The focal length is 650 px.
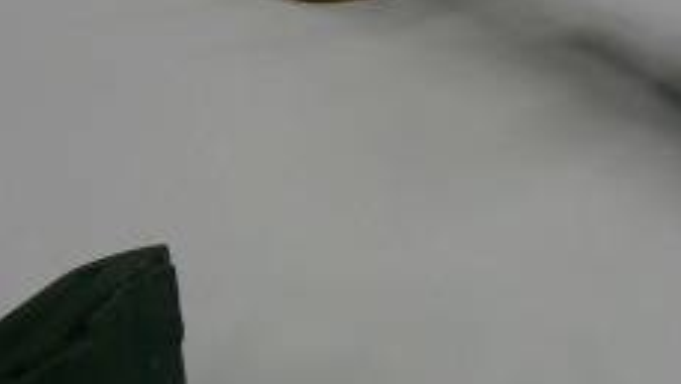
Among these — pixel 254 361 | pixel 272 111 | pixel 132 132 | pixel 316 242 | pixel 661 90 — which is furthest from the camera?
pixel 661 90

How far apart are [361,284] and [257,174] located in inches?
2.28

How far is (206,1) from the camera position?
1.040 feet

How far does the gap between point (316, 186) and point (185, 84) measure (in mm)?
71

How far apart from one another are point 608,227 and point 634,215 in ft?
0.06

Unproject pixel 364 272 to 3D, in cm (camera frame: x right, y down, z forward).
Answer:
(0.8, 2.6, 20.7)

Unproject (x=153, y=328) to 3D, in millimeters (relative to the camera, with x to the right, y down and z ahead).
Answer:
(-23, 18, 85)

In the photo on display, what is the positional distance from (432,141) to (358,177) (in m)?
0.04

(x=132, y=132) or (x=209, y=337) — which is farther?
(x=132, y=132)

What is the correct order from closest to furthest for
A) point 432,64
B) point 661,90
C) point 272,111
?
point 272,111 → point 432,64 → point 661,90

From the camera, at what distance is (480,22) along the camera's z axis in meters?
0.36

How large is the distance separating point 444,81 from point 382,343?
15.5cm

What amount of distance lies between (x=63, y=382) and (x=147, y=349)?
17mm

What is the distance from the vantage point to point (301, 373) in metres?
0.18

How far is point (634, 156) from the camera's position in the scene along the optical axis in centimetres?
28.6

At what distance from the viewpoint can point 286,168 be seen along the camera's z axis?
0.24 metres

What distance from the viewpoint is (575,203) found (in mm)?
252

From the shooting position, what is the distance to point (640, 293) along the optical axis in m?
0.22

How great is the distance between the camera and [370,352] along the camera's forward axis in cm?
18.5

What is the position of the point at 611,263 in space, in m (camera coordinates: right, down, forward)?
(0.101, 0.026, 0.230)

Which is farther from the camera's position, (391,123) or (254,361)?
(391,123)

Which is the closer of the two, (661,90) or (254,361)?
(254,361)

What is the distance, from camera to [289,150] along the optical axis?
0.810ft
